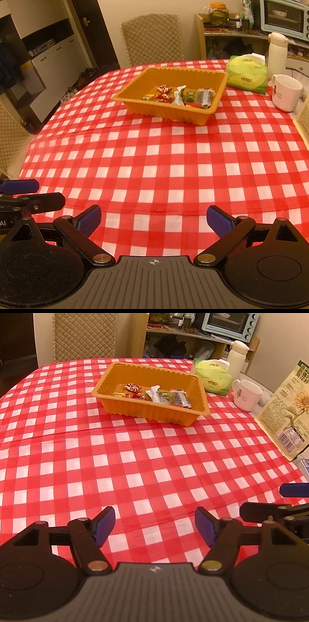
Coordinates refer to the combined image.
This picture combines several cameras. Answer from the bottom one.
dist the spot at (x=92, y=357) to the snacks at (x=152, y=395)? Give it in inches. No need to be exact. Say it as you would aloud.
Thirty-six inches.

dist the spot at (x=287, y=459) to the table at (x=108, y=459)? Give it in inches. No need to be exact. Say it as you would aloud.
Nineteen inches.

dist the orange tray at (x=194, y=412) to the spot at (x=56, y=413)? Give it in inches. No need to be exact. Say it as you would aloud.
Thirteen inches.

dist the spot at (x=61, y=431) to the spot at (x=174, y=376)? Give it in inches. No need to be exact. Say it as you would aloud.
Fourteen inches.

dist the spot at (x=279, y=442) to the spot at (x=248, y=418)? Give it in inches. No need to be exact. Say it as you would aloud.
Five inches.

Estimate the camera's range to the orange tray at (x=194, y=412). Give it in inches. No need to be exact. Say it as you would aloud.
Sixteen inches.

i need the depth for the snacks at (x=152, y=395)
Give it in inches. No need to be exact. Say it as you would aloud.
Twenty inches.

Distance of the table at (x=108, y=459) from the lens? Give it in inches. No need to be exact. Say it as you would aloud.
Fifteen inches.

